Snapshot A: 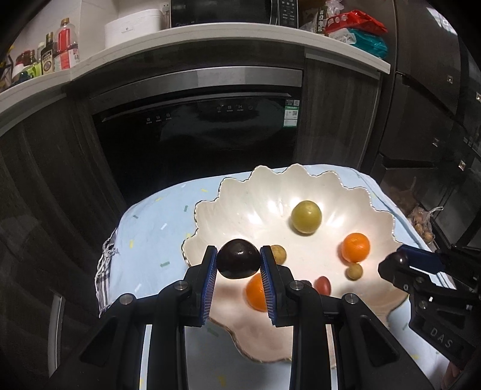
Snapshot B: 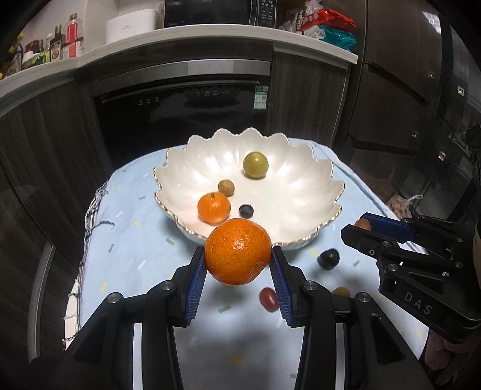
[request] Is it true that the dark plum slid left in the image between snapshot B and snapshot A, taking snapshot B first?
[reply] yes
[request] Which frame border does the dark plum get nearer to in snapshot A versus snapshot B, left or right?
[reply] left
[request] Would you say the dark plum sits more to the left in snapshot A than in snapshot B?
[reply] yes
